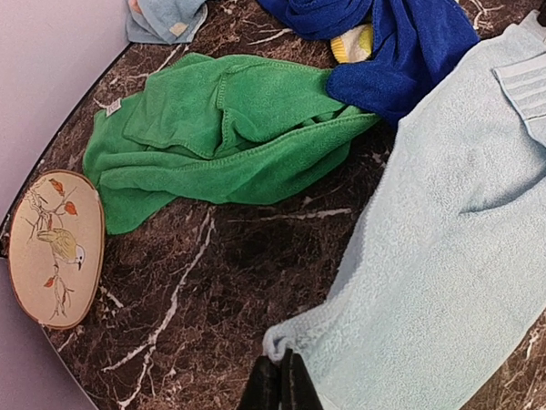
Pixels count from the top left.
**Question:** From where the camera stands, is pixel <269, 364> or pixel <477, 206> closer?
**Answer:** pixel <269, 364>

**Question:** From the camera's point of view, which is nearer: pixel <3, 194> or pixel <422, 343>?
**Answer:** pixel <422, 343>

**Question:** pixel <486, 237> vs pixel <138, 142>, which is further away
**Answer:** pixel <138, 142>

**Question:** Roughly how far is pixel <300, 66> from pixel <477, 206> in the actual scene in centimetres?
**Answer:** 21.7 cm

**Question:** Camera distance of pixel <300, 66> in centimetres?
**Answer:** 29.6 cm

